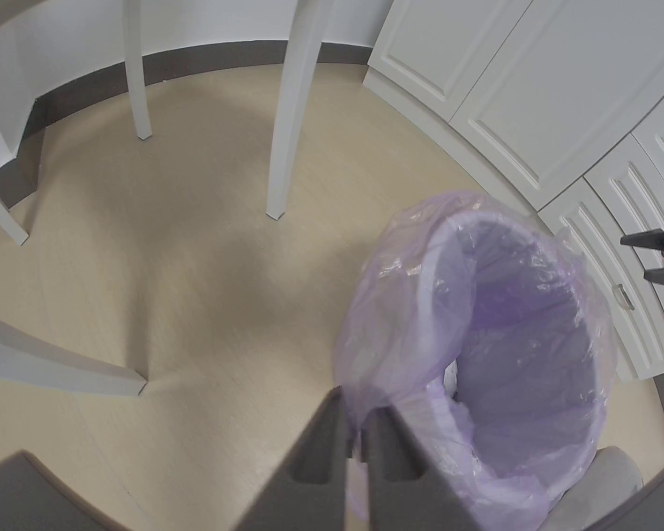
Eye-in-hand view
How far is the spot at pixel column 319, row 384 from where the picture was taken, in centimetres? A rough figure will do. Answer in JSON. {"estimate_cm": 31}
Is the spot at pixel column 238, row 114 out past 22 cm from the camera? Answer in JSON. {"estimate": true}
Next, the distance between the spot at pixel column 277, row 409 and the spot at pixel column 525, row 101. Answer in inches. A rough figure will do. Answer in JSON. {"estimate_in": 34}
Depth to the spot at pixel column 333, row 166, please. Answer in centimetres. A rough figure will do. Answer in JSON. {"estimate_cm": 52}
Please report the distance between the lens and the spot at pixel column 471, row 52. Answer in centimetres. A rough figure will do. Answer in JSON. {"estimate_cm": 48}
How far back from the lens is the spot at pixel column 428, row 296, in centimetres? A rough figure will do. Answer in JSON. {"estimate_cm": 11}
